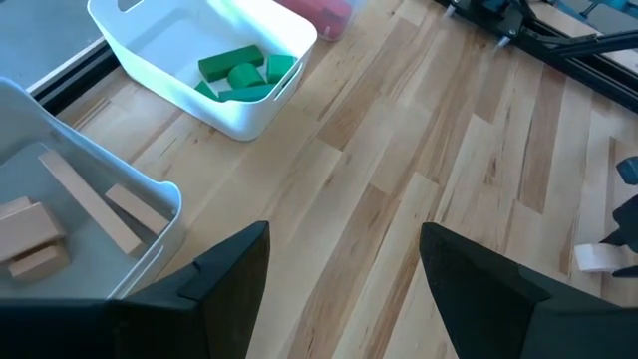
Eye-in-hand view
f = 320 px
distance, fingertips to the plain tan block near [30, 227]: 0.269 m.
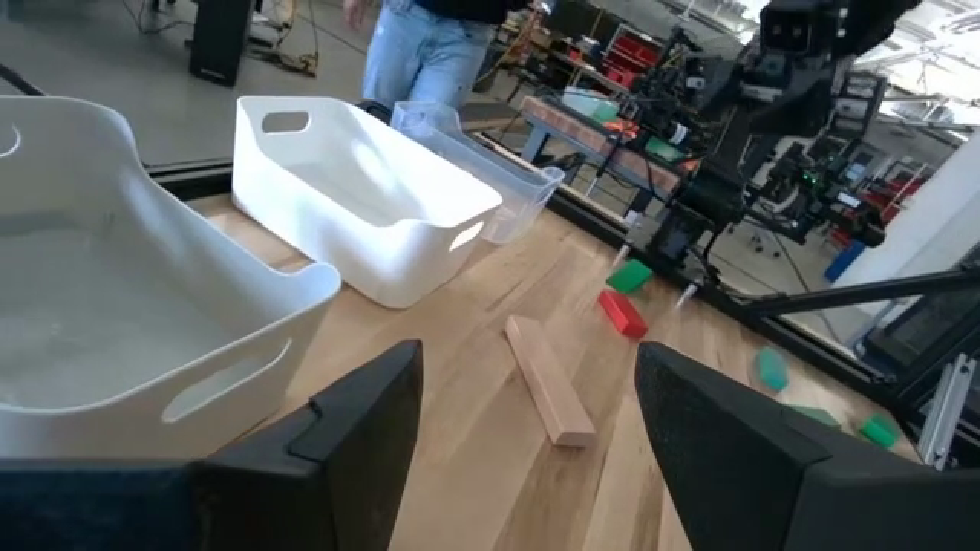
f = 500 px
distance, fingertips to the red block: 0.419 m.
